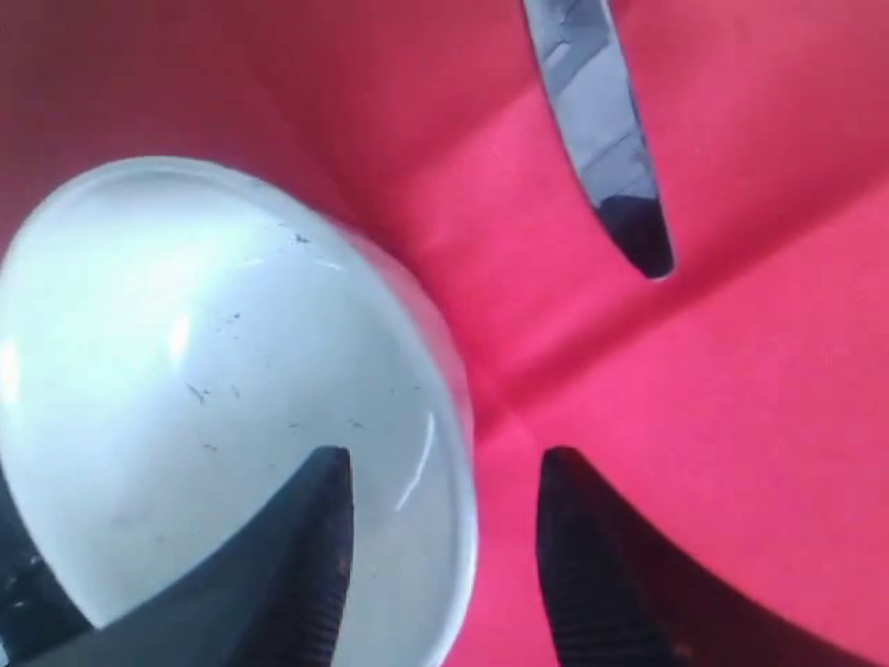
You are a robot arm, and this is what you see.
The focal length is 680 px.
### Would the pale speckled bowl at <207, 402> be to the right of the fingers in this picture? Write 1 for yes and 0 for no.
0

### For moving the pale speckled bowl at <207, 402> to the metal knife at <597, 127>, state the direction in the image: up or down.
Up.

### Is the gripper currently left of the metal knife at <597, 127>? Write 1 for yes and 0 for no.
1

